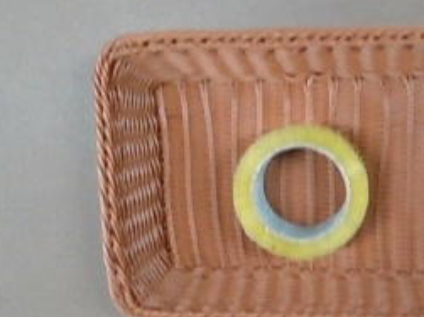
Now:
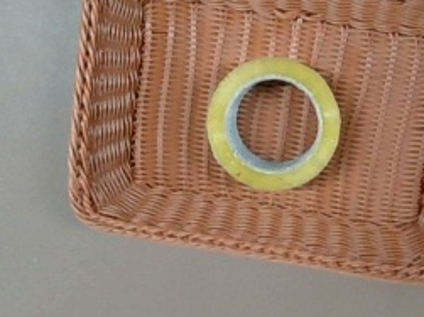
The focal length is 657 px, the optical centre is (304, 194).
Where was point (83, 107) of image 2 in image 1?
[110, 205]
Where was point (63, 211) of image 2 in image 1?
[107, 309]
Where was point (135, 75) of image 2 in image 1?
[157, 161]
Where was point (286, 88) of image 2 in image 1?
[307, 152]
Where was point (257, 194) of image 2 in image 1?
[296, 262]
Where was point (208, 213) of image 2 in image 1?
[250, 288]
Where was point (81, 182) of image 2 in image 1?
[120, 279]
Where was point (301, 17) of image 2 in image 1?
[311, 78]
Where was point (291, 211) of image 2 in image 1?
[333, 273]
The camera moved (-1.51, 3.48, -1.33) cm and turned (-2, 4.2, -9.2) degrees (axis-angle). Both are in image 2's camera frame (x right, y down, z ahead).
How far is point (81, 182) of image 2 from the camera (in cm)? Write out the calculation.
Match in image 1: (120, 279)
Lens distortion: small
Corrected for the turn = (120, 279) rotated by (2, -4.2, 9.2) degrees = (58, 223)
Shift in y = 223 − 182 = 41 px
Pixels from centre = 223 − 194 = 29 px
Depth = (focal length × move down − pixels from centre × move ahead) / shift = (657 × 3.48 − 29 × (-1.33)) / 41 = (2286.36 − (-38.57)) / 41 = 2324.93 / 41 = 56.7 cm
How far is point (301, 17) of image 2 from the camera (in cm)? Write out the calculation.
Match in image 1: (311, 78)
Lens distortion: small
Corrected for the turn = (311, 78) rotated by (2, -4.2, 9.2) degrees = (283, 53)
Shift in y = 53 − 17 = 36 px
Pixels from centre = 53 − 194 = -141 px
Depth = (focal length × move down − pixels from centre × move ahead) / shift = (657 × 3.48 − (-141) × (-1.33)) / 36 = (2286.36 − 187.53) / 36 = 2098.83 / 36 = 58.3 cm
